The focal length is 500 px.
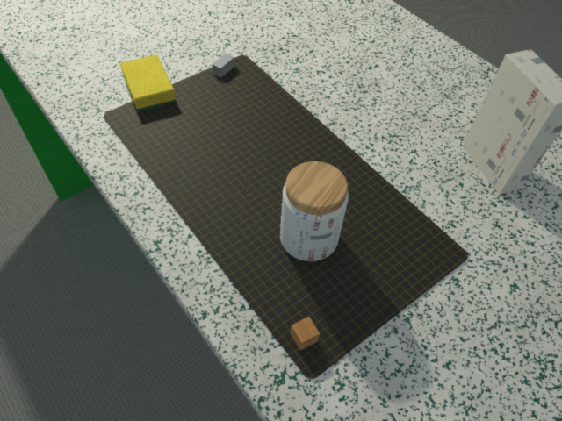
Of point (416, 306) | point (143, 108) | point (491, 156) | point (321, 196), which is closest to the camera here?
point (321, 196)

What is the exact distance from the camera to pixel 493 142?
712 millimetres

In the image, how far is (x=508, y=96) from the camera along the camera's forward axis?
2.162 feet

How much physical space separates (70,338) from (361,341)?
107.6cm

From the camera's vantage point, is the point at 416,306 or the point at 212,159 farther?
the point at 212,159

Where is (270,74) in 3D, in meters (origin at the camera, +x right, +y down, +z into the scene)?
(-0.019, -0.238, 0.871)

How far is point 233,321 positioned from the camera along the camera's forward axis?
0.597m

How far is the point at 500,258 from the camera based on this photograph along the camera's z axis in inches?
26.14

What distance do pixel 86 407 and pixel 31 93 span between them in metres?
0.843

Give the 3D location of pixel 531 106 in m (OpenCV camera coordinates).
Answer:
(0.316, -0.131, 0.626)

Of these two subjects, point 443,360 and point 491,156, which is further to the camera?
point 491,156

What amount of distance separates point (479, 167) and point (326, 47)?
0.365m

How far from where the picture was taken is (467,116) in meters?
0.827

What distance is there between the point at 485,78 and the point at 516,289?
16.79 inches

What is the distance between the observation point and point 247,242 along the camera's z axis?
661 mm

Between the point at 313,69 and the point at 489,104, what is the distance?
31.8 centimetres

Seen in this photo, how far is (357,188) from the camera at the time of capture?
2.375 feet

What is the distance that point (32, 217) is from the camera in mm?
1627

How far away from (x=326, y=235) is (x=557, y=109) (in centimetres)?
31.7

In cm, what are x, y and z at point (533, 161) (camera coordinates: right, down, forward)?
(34.8, -6.7, 68.3)

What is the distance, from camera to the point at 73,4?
0.975m

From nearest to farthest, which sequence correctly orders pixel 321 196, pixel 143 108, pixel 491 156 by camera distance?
pixel 321 196 < pixel 491 156 < pixel 143 108

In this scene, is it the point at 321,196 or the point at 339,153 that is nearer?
the point at 321,196
